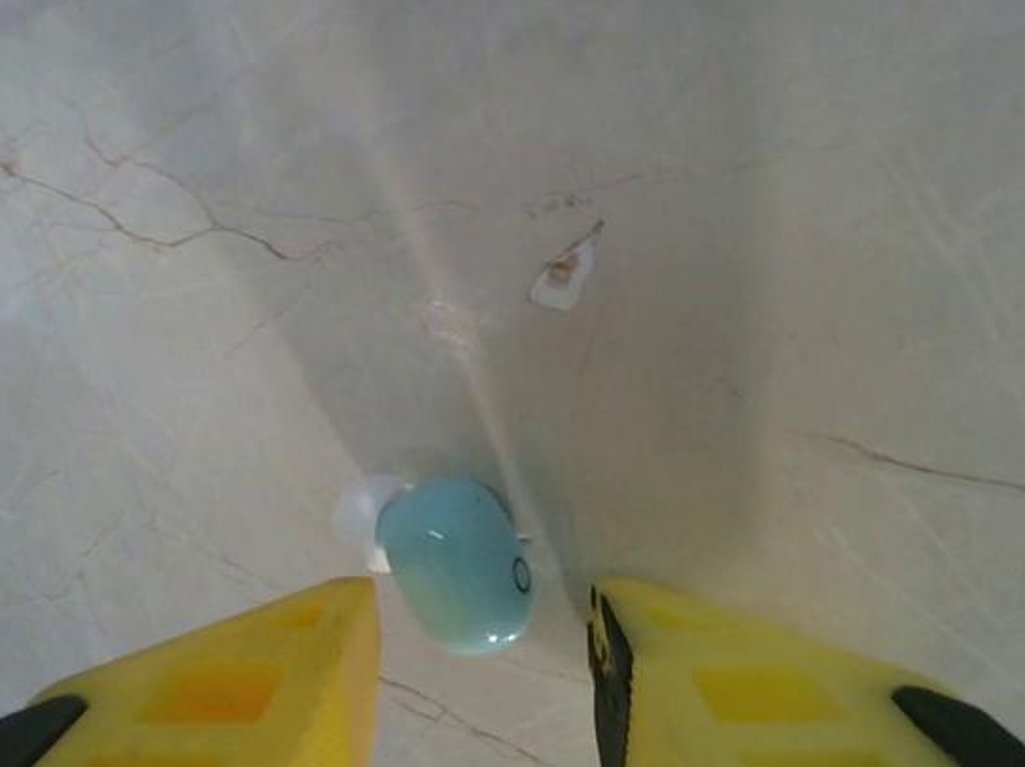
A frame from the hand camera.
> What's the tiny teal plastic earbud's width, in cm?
Close to 1.6 cm.
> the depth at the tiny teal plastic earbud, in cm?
The tiny teal plastic earbud sits about 8.9 cm away.
